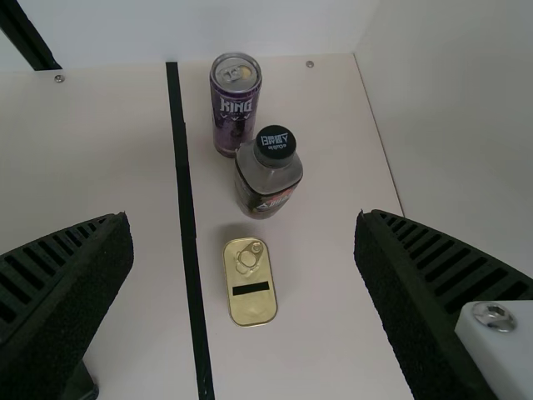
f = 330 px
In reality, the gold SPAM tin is 2 inches wide.
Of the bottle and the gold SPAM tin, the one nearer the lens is the bottle.
